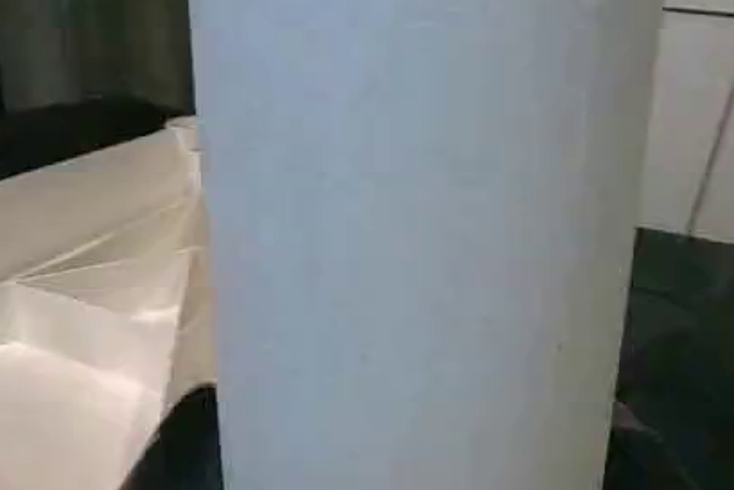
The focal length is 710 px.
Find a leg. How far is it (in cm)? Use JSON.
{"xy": [420, 271], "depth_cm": 5.6}
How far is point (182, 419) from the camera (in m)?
0.084
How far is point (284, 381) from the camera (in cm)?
6.3
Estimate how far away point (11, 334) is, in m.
0.327
